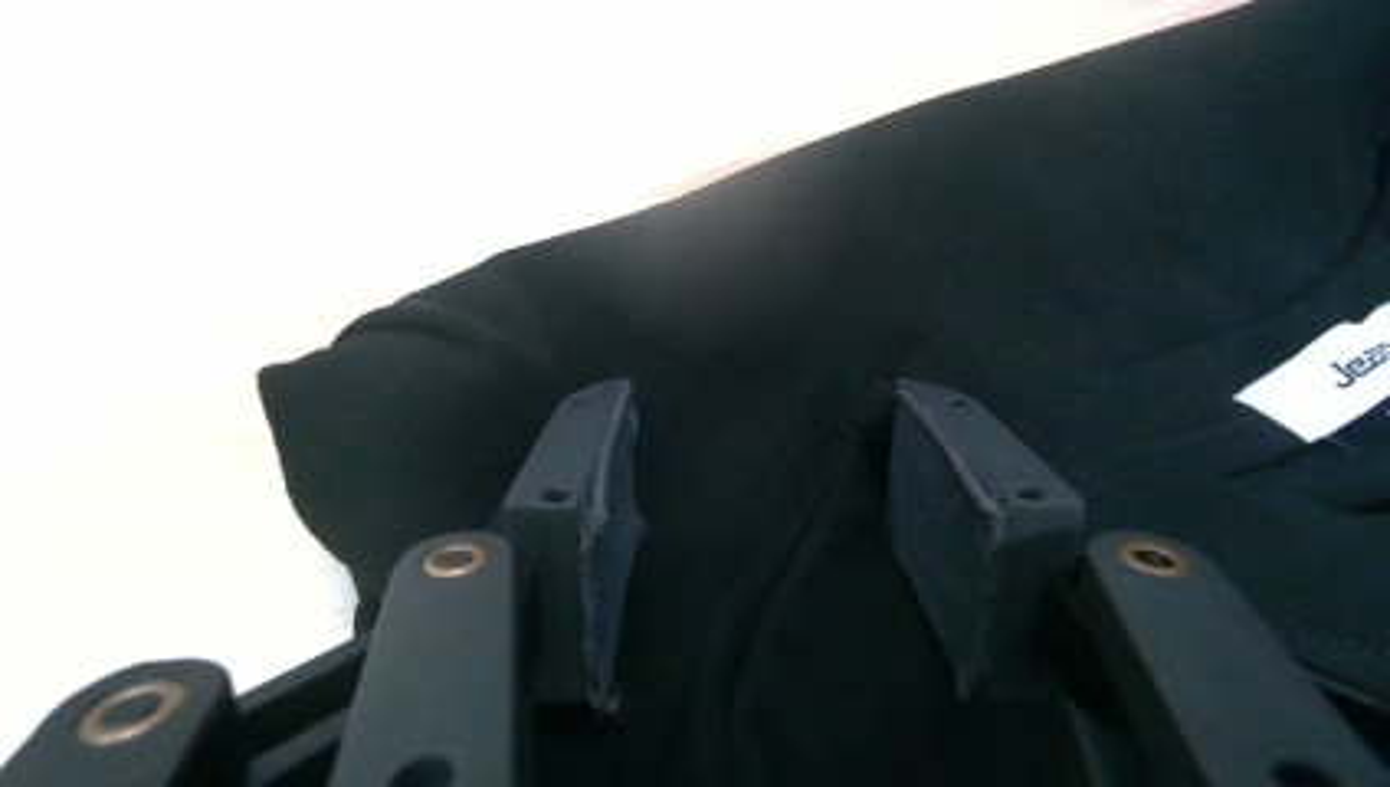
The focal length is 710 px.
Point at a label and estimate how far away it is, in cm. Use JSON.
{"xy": [1332, 375], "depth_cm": 15.0}
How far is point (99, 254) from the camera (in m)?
0.132
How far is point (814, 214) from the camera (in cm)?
14.9
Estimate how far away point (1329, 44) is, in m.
0.196
